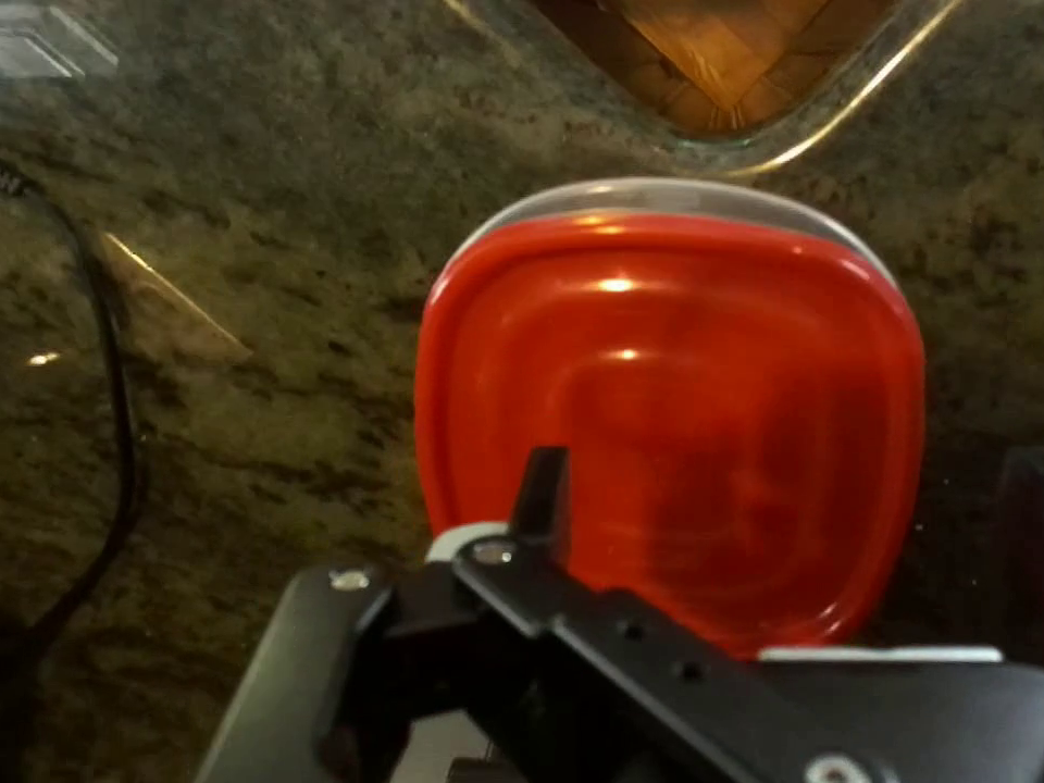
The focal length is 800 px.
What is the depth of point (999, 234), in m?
0.299
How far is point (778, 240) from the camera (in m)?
0.211
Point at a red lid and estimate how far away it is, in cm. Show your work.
Location: (690, 346)
Edges: (415, 380), (917, 470)
Span in the image = sqrt((917 - 415)^2 + (470 - 380)^2) = 510 px
Actual span: about 15.0 cm
Depth = focal length * actual span / span in the image = 800 * 15.0 / 510 = 23.5 cm
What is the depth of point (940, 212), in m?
0.298
